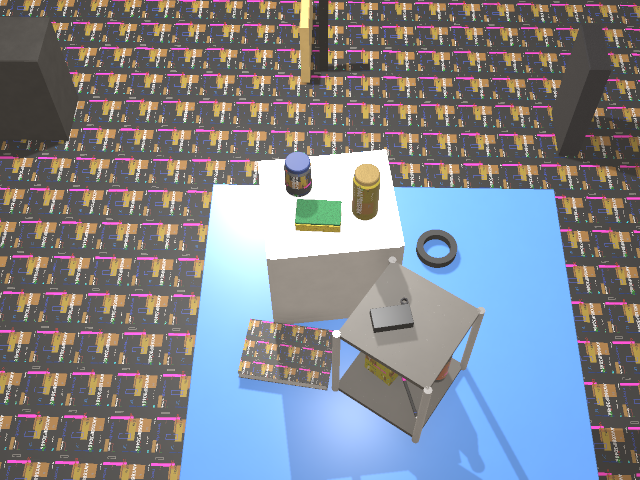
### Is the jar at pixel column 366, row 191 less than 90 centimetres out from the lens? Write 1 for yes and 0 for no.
0

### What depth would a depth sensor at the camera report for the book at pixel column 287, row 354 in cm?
218 centimetres

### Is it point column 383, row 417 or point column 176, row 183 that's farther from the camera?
point column 176, row 183

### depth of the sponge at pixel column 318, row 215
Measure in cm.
200 centimetres

